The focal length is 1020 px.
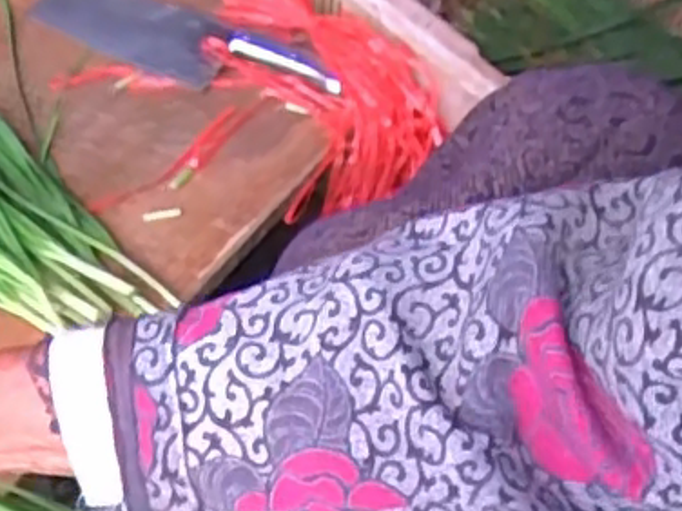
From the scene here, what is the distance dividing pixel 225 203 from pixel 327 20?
0.203 m

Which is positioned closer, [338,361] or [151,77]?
[338,361]

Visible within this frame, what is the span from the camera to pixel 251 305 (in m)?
0.385

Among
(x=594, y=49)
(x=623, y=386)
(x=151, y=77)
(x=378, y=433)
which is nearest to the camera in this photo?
(x=623, y=386)

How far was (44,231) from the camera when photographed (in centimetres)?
69.2

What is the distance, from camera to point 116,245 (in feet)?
2.324

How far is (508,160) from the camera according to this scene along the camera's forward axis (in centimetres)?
47.6

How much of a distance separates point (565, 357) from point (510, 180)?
0.499ft

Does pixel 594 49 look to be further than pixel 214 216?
Yes

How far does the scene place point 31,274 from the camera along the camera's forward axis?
0.662m

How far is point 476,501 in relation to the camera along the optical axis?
0.344 m

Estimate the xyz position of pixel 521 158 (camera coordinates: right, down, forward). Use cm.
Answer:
(8.4, -4.5, 47.6)

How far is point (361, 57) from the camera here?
2.665ft

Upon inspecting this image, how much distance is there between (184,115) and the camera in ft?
2.706

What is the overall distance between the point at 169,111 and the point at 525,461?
546 millimetres

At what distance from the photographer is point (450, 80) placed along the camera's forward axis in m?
0.782

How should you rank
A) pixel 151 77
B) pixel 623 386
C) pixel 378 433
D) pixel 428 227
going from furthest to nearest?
pixel 151 77 > pixel 428 227 > pixel 378 433 > pixel 623 386

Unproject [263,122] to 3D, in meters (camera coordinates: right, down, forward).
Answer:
(-0.062, -0.107, 0.811)

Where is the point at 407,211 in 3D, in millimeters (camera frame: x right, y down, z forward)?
(30, -21, 468)

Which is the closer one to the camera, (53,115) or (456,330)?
(456,330)

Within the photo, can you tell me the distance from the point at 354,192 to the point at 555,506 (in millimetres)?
505

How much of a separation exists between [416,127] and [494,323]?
494 millimetres

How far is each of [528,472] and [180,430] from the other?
12.5cm
